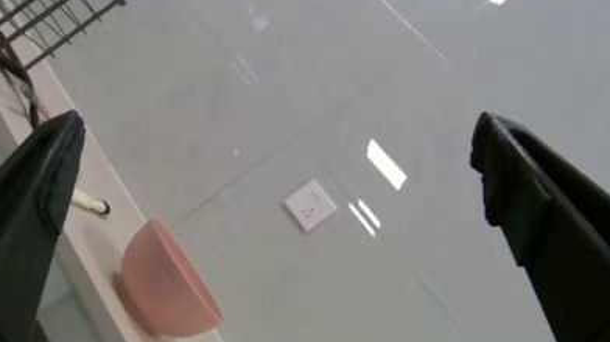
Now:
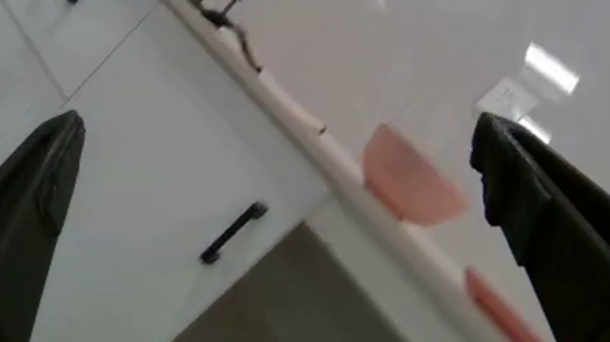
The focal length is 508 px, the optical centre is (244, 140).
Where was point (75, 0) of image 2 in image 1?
out of view
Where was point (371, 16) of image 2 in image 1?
[204, 92]
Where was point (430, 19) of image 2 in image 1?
[258, 106]
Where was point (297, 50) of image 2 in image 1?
[127, 111]
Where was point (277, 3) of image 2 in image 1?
[116, 59]
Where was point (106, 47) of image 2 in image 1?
out of view
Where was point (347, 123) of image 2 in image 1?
[161, 196]
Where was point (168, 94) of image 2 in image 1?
out of view
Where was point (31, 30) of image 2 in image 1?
out of view
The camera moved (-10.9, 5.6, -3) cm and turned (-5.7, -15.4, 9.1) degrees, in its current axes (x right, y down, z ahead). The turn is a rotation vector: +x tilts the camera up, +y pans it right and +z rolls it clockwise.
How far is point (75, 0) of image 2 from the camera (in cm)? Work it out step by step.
In image 1: out of view, so can't triangulate
Depth ≈ 88.0 cm
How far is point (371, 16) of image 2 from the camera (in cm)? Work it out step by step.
In image 1: (204, 92)
Lens distortion: small
Without the rotation = (204, 92) rotated by (5.7, 15.4, -9.1) degrees = (330, 35)
Parallax in x = 330 - 371 = -41 px
Pixels from centre = 330 - 244 = 86 px
Depth = (focal length × move right - pixels from centre × move ahead) / parallax = (508 × (-10.9) - 86 × (-3)) / (-41) = (-5537.2 - (-258)) / (-41) = -5279.2 / (-41) = 128.8 cm
